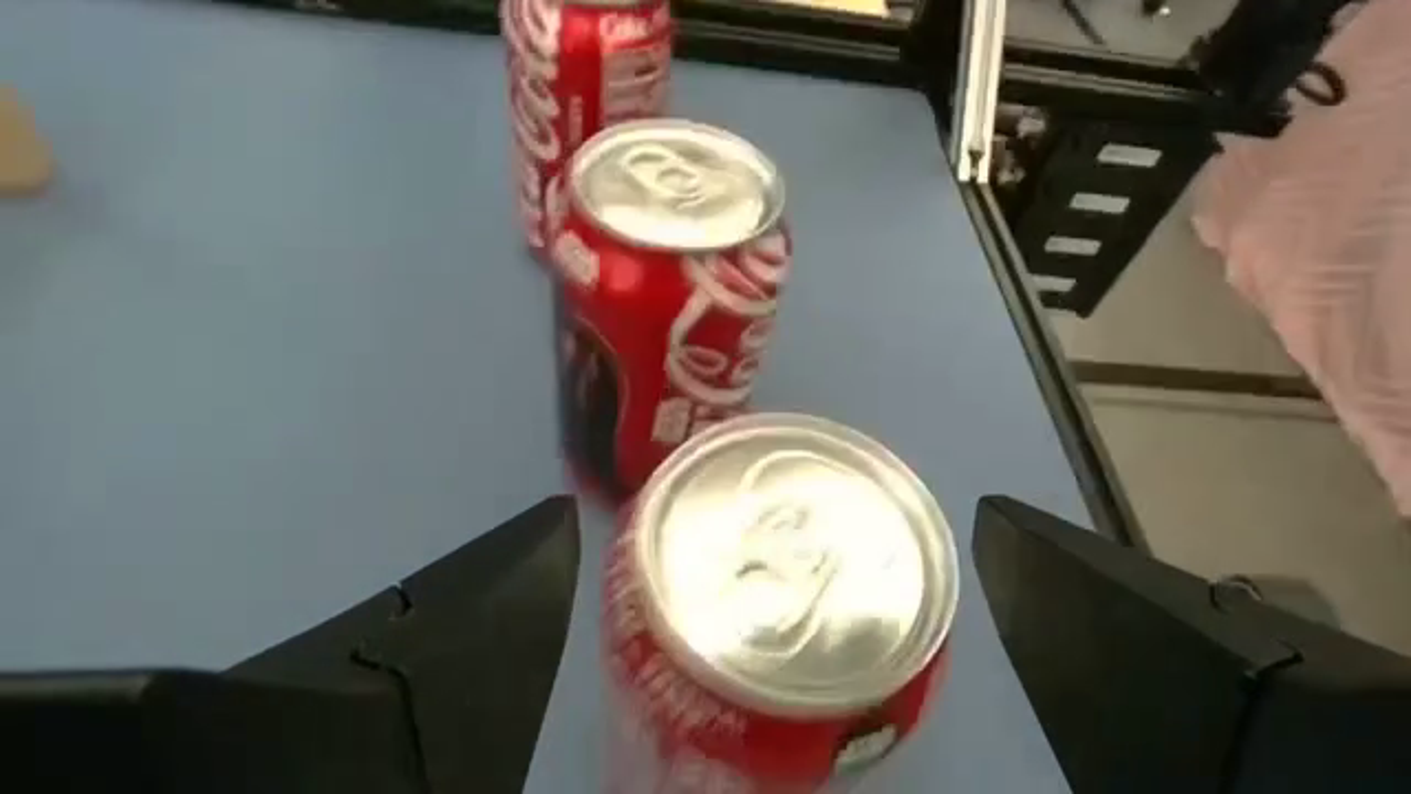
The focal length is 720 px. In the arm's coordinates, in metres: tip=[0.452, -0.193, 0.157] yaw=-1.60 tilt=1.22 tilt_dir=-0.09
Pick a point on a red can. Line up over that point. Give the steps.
Red can: pixel (589, 45)
Going straight down, the gripper lands at: (764, 565)
Offset right in the picture ≈ -0.056 m
Offset up in the picture ≈ 0.203 m
Picture right, in the arm's axes = (cos(yaw), sin(yaw)) = (cos(-1.60), sin(-1.60)) = (-0.029, -1.000)
Picture up, in the arm's axes = (-sin(yaw), cos(yaw)) = (1.000, -0.029)
Move = offset right × picture right + offset up × picture up = -0.056 × (-0.029, -1.000) + 0.203 × (1.000, -0.029) = (0.205, 0.050) m
New position = tip + move = (0.452, -0.193) + (0.205, 0.050) = (0.657, -0.143) m
Distance to move = √(0.205² + 0.050²) = 0.211 m
Already lined up (within 0.02 m)? 0.211 ≥ 0.02, so no
